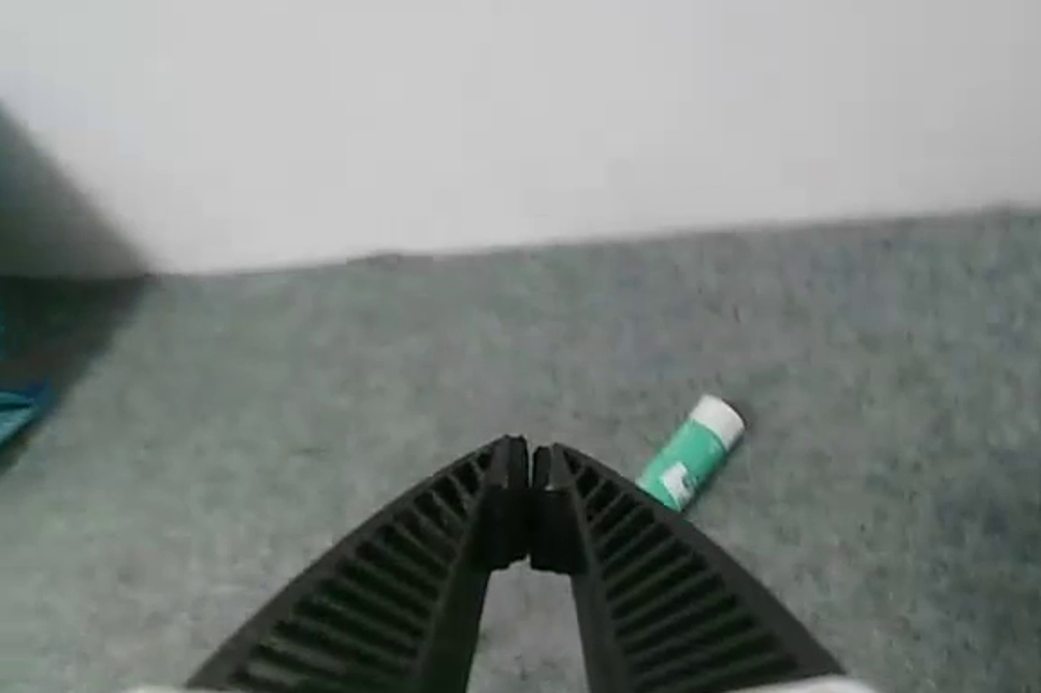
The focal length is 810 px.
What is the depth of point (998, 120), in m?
0.364
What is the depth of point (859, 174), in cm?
39.9
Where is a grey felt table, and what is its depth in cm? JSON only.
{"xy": [939, 394], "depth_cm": 30.8}
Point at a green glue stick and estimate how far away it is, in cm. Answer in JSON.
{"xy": [690, 452], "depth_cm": 31.6}
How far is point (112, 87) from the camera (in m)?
0.424
